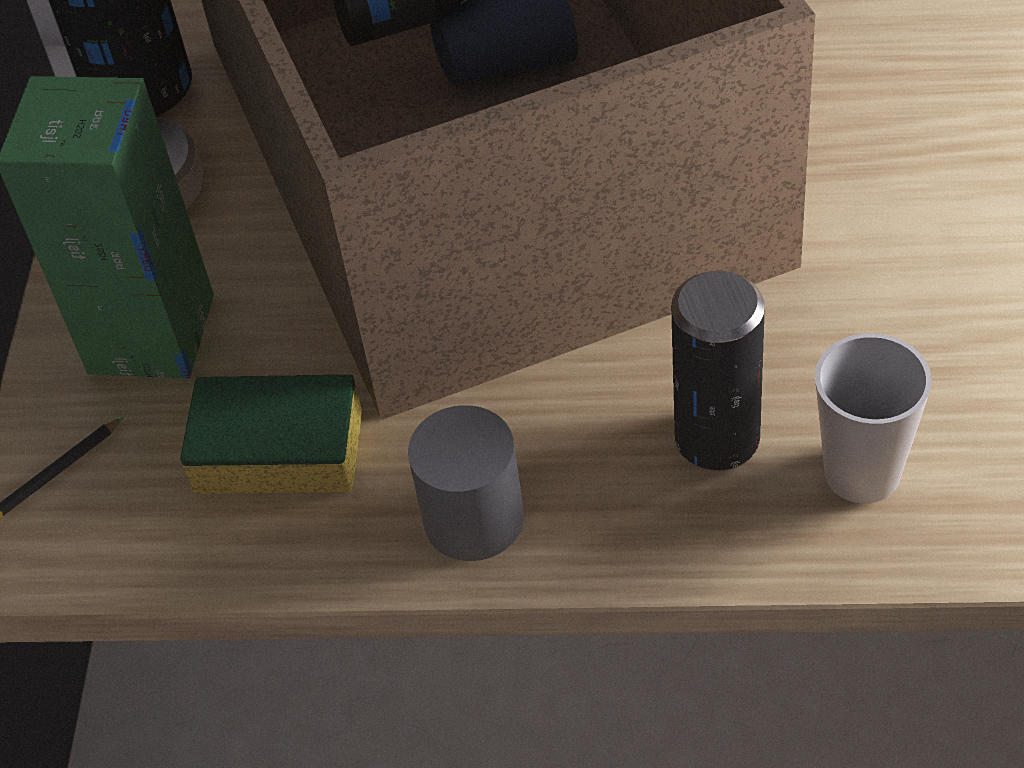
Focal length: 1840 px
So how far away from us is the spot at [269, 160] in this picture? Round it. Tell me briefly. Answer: Seen from the camera, the spot at [269, 160] lies at a depth of 130 centimeters.
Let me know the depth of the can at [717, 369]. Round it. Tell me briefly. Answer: Along the camera's viewing axis, the can at [717, 369] is 105 centimeters out.
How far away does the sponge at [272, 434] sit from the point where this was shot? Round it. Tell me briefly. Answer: The estimated depth of the sponge at [272, 434] from the camera is 114 centimeters.
